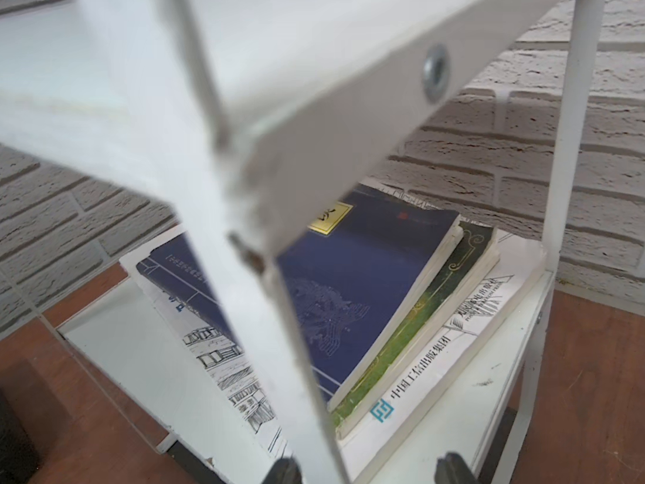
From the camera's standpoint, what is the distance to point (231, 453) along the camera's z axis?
7.93 inches

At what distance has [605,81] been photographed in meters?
0.351

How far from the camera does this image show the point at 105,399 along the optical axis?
0.504 metres

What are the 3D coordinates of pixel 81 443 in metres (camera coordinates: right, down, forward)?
(-0.257, 0.205, 0.462)

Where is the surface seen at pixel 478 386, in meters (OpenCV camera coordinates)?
(0.082, 0.070, 0.193)

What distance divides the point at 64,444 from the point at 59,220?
1.337 feet

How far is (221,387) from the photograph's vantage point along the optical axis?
0.744 feet

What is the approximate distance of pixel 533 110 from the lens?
15.83 inches

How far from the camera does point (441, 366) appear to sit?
0.194 meters

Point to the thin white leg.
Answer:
(254,286)

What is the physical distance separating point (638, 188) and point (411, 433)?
0.370m

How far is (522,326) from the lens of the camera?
0.696 ft

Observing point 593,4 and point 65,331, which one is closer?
point 593,4

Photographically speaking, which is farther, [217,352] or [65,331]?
[65,331]

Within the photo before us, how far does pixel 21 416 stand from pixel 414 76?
625 mm

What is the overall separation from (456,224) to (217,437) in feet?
0.583

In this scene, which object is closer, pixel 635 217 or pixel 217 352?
pixel 217 352

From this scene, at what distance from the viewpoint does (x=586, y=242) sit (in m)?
0.434
